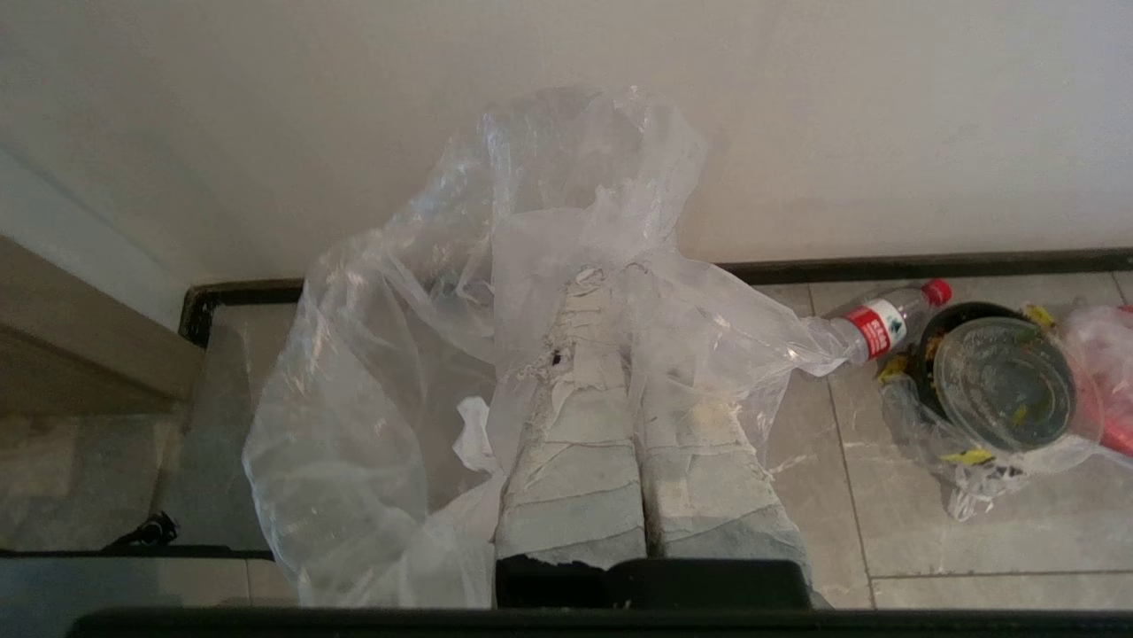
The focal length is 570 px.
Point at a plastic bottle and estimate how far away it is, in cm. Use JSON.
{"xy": [871, 326], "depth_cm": 66.5}
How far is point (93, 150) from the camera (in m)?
0.507
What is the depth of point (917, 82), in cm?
46.6
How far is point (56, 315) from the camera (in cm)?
53.6
